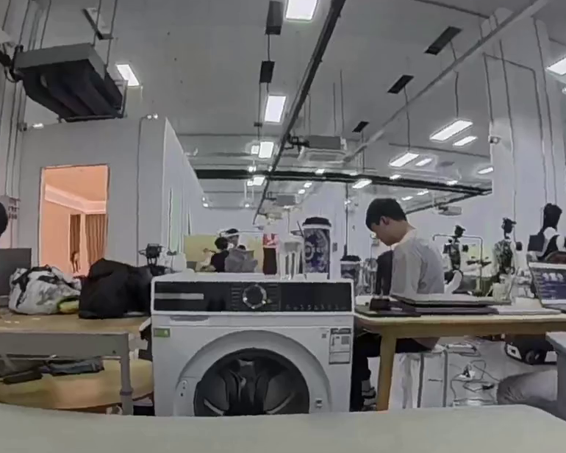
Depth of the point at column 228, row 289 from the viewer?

1.148 m

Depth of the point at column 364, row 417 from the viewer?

0.832 m

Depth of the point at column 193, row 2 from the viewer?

6.260 m

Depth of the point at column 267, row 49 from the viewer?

7.864 m

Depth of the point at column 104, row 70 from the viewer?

5.198 m

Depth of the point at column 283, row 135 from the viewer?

8.202 m

